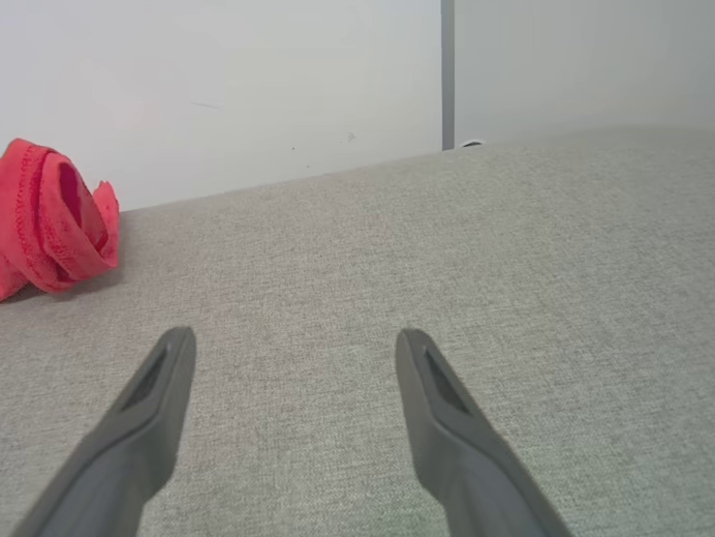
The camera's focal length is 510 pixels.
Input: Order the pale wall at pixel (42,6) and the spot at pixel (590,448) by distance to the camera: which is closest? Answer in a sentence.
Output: The spot at pixel (590,448) is nearer.
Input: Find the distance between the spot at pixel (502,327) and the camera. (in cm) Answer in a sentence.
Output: It's about 21.6 cm away.
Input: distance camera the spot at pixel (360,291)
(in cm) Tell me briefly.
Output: 23.8 cm.
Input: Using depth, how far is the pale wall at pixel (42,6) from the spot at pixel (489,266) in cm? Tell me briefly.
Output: Roughly 44.8 cm.
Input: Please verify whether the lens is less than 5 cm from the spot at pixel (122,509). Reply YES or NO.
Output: NO
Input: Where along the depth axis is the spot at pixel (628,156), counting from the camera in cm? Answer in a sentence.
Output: I'd say 35.3 cm.
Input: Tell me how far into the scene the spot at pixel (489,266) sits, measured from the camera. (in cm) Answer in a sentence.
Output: The depth is 25.0 cm.
